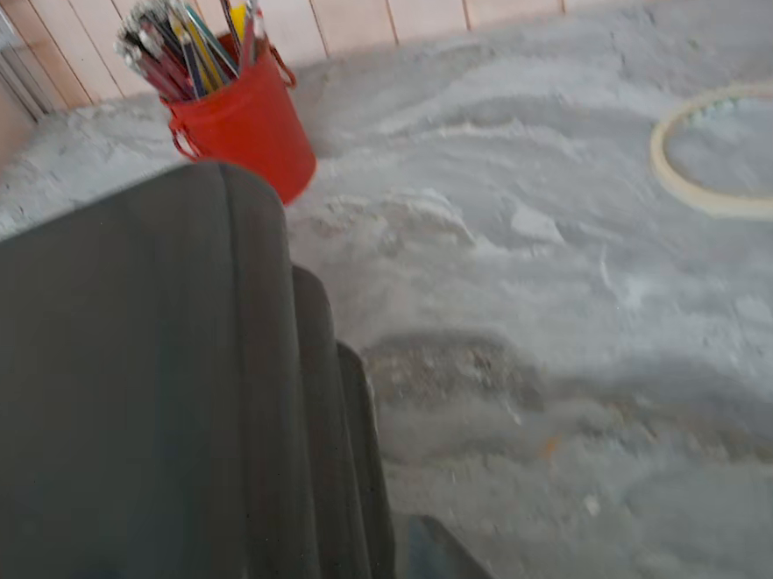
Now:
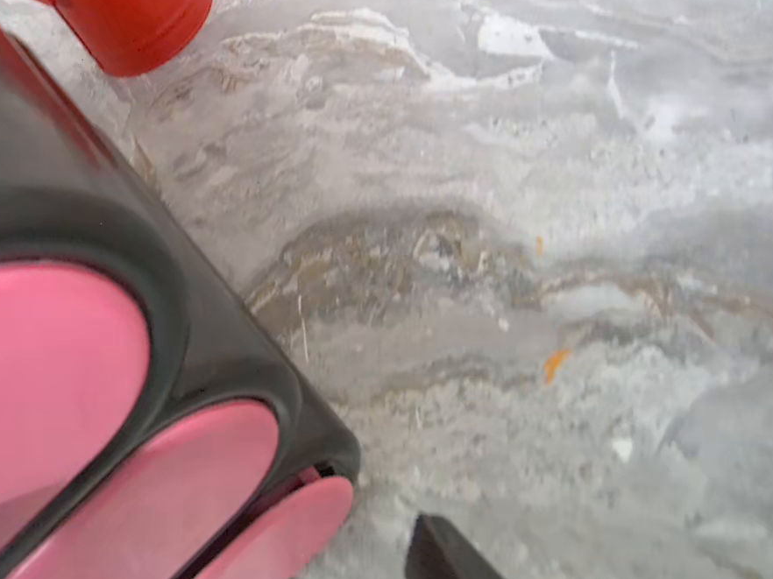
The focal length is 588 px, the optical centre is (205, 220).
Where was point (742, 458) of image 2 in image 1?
[668, 517]
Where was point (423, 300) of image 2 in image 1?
[462, 398]
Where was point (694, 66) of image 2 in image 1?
[658, 258]
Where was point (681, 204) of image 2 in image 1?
[642, 350]
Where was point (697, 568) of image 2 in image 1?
out of view
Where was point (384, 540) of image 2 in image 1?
hidden
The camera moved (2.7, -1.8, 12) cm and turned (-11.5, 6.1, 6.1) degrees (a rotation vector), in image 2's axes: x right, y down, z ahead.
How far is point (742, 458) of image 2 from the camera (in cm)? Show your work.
In image 1: (668, 517)
Lens distortion: small, but non-square pixels can throw off triangulation
Depth ≈ 16.1 cm
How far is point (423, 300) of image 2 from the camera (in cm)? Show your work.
In image 1: (462, 398)
Lens distortion: small, but non-square pixels can throw off triangulation
Depth ≈ 22.3 cm
